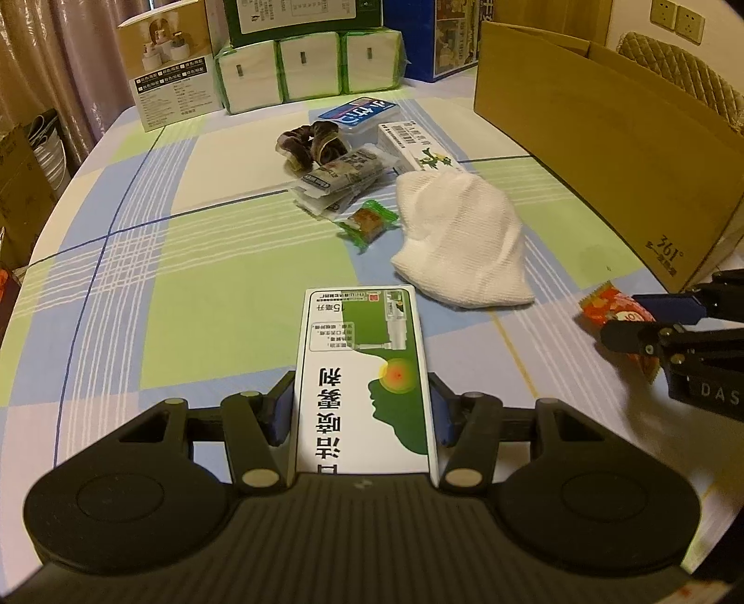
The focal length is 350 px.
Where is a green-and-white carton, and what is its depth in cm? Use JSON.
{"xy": [365, 371], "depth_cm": 13.9}
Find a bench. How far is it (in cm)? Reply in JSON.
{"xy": [185, 278], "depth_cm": 23.2}
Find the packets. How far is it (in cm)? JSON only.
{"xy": [339, 179], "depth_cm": 26.5}
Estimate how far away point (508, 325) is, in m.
0.198
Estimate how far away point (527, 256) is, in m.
0.234
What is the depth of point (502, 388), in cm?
17.2
